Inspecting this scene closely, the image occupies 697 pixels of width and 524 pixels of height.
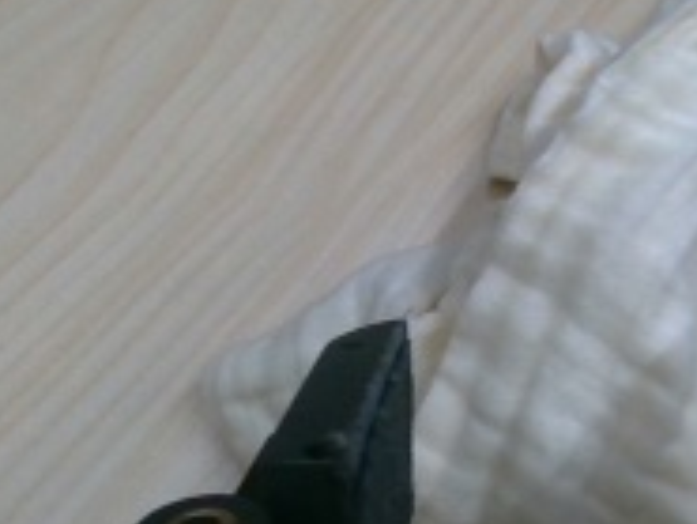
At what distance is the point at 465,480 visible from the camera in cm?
13.2

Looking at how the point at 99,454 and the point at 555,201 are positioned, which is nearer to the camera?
the point at 555,201

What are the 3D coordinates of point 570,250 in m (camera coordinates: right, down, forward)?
(0.036, -0.002, 0.128)

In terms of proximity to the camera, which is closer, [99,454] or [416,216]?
[99,454]

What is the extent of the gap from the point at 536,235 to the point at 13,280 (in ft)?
0.382

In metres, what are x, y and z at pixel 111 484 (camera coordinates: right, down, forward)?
(-0.044, 0.042, 0.161)

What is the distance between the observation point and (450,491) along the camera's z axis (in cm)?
13.1

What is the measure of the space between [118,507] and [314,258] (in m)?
0.065

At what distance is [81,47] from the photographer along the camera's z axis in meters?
0.230

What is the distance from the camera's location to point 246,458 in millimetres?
159

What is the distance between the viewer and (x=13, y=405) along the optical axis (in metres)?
0.172

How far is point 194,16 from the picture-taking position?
0.235 metres

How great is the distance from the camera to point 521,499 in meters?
0.127

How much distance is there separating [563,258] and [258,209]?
8.8 cm

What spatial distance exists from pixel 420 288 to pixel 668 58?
0.061 metres

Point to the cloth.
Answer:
(615, 337)

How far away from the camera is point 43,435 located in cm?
16.8

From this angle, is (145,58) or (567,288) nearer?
(567,288)
